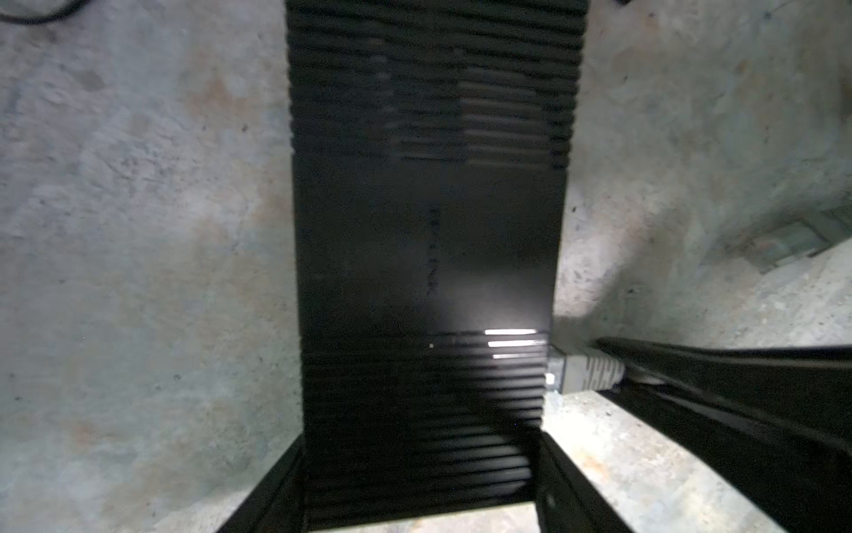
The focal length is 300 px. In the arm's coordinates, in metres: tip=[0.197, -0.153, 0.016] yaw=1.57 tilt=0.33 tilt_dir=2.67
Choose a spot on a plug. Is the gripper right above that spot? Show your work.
Plug: pixel (586, 369)
Spot straight below the gripper: (417, 447)
Gap right in the image ≈ 0.055 m
Gap up in the image ≈ 0.021 m
Image right, in the arm's axes = (cos(yaw), sin(yaw)) = (cos(1.57), sin(1.57)) = (0.001, 1.000)
Image up, in the arm's axes = (-sin(yaw), cos(yaw)) = (-1.000, 0.001)
Move = gap right × image right + gap up × image up = 0.055 × (0.001, 1.000) + 0.021 × (-1.000, 0.001) = (-0.021, 0.055) m
Target = tip + move = (0.197, -0.153) + (-0.021, 0.055) = (0.176, -0.098) m
Distance to move = √((-0.021)² + 0.055²) = 0.059 m
Lined up (within 0.02 m)? 0.059 ≥ 0.02, so no
